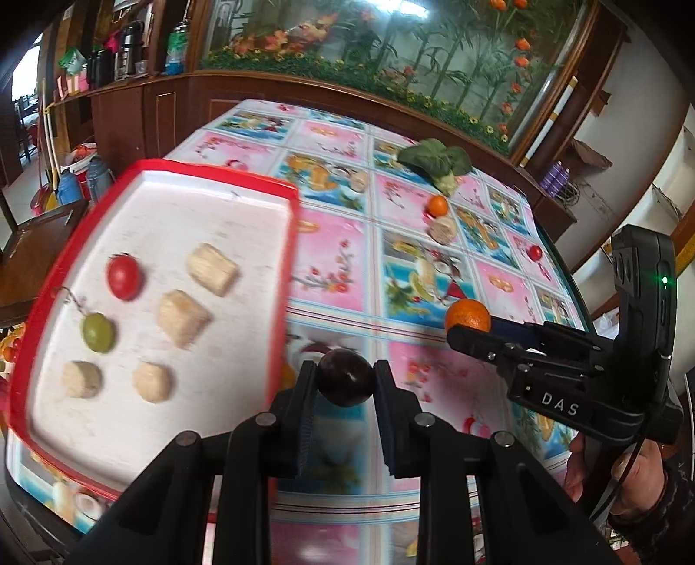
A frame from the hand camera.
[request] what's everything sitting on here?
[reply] A table with a patterned cloth
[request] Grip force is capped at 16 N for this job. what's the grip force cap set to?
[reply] 16 N
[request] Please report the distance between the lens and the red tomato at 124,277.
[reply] ~143 mm
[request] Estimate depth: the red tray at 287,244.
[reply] ~232 mm
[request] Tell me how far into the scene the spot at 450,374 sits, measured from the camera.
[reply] ~218 mm
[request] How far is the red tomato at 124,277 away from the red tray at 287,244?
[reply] ~143 mm
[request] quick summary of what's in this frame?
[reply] A black gripper holds a dark round item over a table with a red-rimmed tray of small produce and pale chunks, while a second gripper marked DAS holds an orange fruit at the right.
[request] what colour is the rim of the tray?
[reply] The tray's rim is red.
